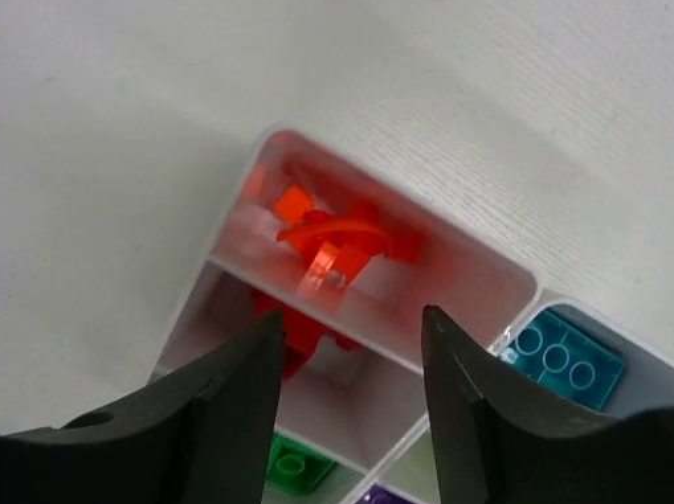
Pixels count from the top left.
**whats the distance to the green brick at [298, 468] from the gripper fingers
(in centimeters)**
12.8

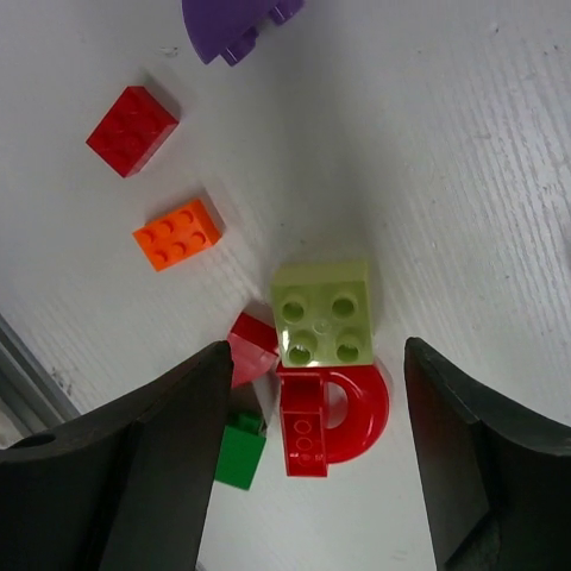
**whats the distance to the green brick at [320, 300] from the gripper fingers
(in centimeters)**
1.6

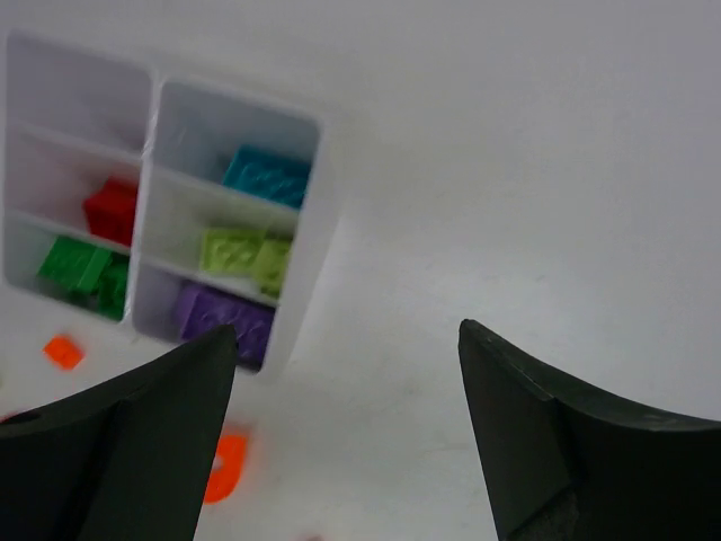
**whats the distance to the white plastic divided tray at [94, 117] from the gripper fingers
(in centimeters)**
29.2

